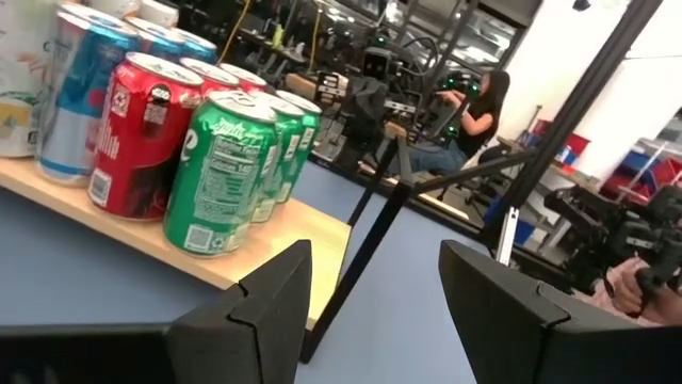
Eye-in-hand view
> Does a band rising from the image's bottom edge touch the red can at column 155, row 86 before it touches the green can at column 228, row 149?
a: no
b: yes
a
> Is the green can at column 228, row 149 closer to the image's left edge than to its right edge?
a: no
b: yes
b
